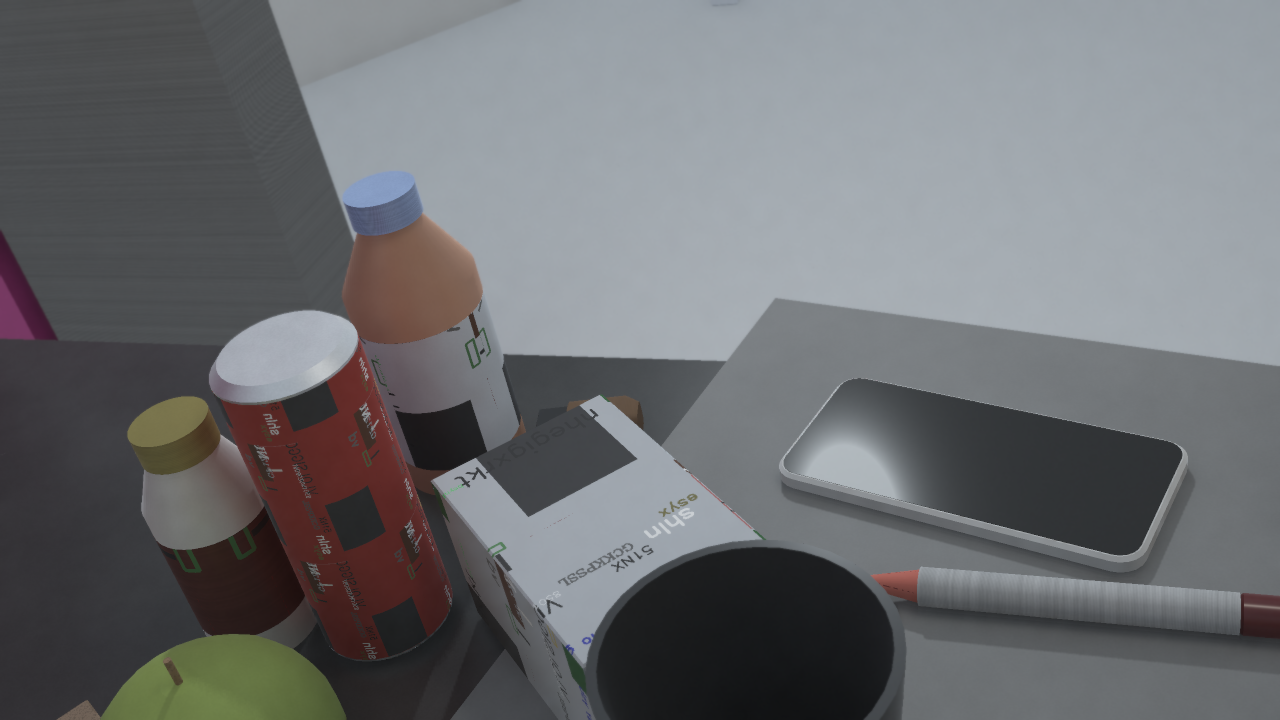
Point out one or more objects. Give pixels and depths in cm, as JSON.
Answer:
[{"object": "bottle", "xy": [215, 526], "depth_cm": 49.8}, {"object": "phone", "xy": [990, 472], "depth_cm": 53.2}]

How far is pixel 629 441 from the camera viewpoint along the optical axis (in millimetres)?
491

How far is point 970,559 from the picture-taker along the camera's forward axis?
0.51 m

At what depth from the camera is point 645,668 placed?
385 mm

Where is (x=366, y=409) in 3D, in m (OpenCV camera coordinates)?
(-0.096, 0.017, 0.472)

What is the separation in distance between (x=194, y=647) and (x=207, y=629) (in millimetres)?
95

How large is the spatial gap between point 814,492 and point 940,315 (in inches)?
65.01

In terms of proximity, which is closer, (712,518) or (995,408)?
(712,518)

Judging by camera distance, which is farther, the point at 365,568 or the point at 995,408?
the point at 995,408

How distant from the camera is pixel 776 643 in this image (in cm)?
39.9

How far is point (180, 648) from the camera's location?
0.44 meters

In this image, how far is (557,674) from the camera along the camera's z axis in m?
0.44

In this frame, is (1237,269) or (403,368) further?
(1237,269)

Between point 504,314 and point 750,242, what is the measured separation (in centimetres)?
46.2

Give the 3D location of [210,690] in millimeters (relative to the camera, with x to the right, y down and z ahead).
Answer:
(-134, 103, 421)

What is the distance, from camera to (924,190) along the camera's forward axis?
2480 millimetres

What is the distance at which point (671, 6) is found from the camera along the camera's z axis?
3505 mm

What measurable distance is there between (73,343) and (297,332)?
37.3 centimetres
